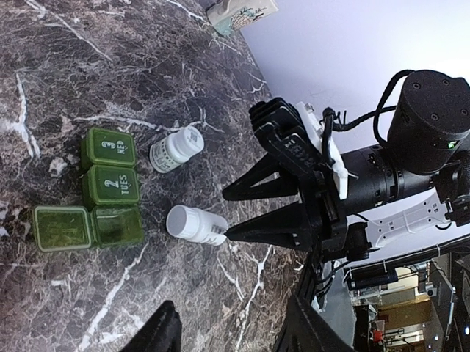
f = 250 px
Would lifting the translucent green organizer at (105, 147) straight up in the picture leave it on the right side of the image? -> no
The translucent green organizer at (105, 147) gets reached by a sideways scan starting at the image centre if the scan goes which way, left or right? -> left
